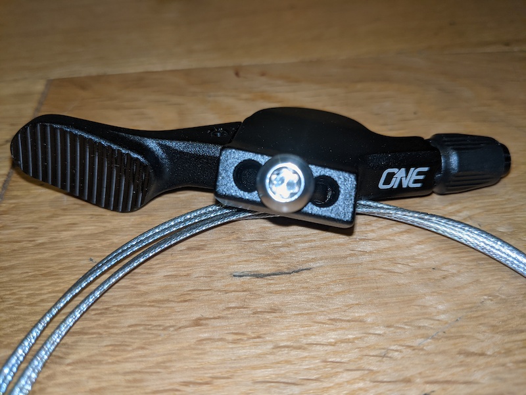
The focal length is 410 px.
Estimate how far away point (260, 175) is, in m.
0.065
